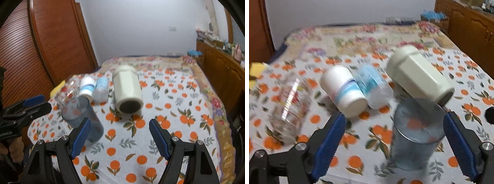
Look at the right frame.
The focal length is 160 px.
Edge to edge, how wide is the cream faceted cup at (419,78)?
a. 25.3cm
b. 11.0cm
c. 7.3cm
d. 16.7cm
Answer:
c
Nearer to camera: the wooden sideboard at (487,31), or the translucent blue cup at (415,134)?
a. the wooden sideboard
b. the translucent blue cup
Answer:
b
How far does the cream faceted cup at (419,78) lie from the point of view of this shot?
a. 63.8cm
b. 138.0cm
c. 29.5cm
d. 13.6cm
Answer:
c
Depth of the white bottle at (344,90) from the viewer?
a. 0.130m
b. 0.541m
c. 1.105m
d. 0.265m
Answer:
d
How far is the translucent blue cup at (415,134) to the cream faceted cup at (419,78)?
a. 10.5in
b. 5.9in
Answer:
b
